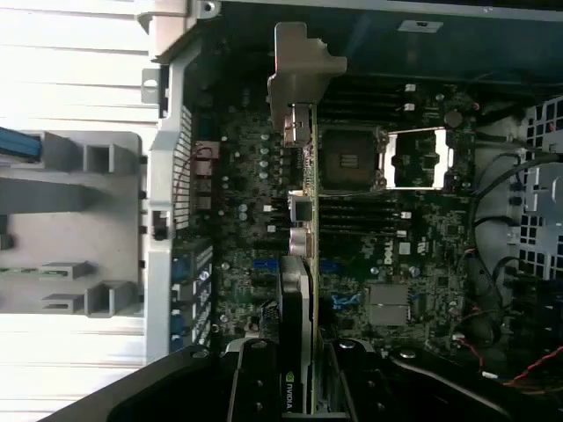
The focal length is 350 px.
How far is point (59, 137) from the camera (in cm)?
36.5
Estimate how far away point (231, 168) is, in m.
0.374
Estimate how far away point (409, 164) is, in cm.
38.1
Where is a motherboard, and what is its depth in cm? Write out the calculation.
Position in the image: (385, 171)
Opposite edges: (197, 209), (466, 215)
Size in the image = sqrt((466 - 197)**2 + (215 - 209)**2) = 269 px
Real size ~ 29.6 cm
Depth = focal length * real size / size in the image = 350 * 29.6 / 269 = 38.5 cm
